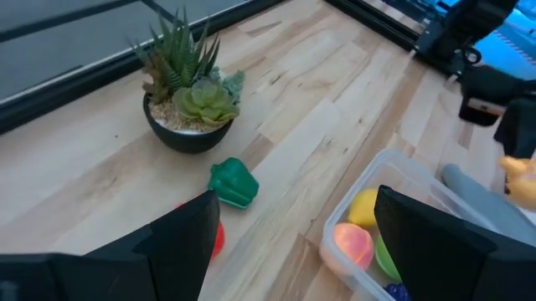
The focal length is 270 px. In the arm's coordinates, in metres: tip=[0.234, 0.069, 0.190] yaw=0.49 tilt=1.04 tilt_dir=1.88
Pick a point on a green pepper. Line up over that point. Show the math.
Green pepper: pixel (233, 182)
Where the gripper would land: (221, 295)
Error right in the picture ≈ -0.005 m, after correcting for the viewing angle (in raw pixels, the point is right of the landing spot)
Error up in the picture ≈ 0.100 m
Picture right, in the arm's axes = (cos(yaw), sin(yaw)) = (cos(0.49), sin(0.49)) = (0.882, 0.471)
Picture up, in the arm's axes = (-sin(yaw), cos(yaw)) = (-0.471, 0.882)
Move = error right * picture right + error up * picture up = -0.005 * (0.882, 0.471) + 0.100 * (-0.471, 0.882) = (-0.052, 0.086) m
New position = tip + move = (0.234, 0.069) + (-0.052, 0.086) = (0.182, 0.155) m
Distance to move = sqrt((-0.052)^2 + 0.086^2) = 0.100 m
Lined up to begin with (within 0.02 m)? 0.100 >= 0.02, so no
